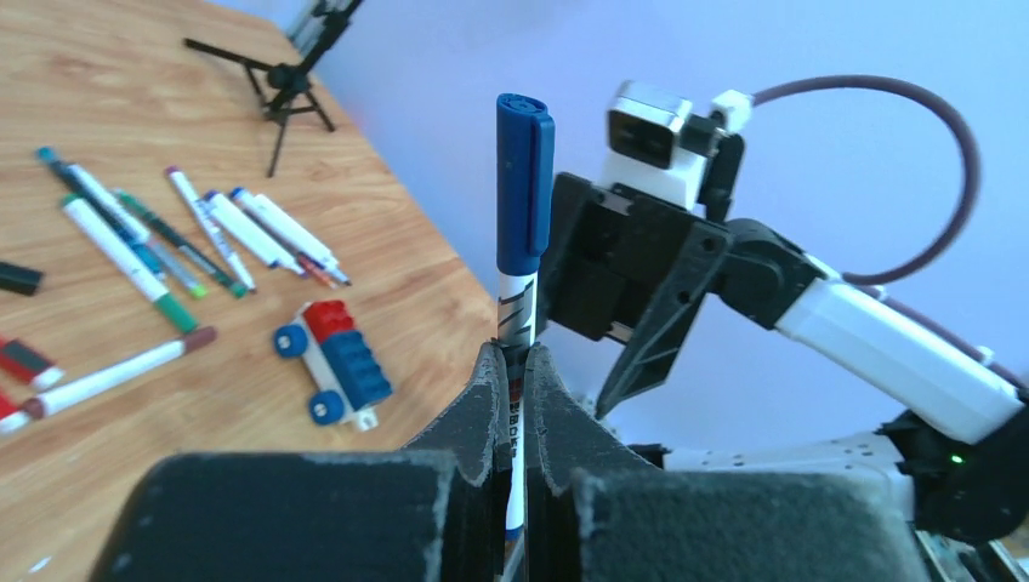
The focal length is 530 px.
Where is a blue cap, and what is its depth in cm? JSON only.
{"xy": [523, 120], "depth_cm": 11.0}
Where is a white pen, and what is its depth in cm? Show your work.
Pixel: (176, 176)
Edge pixels: (170, 166), (252, 291)
Span in pixels = √((252 - 170)² + (291 - 166)²) = 149 px
Physical span ≈ 13.2 cm
Depth = focal length × physical span / span in pixels = 530 × 13.2 / 149 = 47.0 cm
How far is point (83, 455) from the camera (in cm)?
28.8
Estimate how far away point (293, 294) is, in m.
0.481
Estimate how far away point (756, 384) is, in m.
0.762
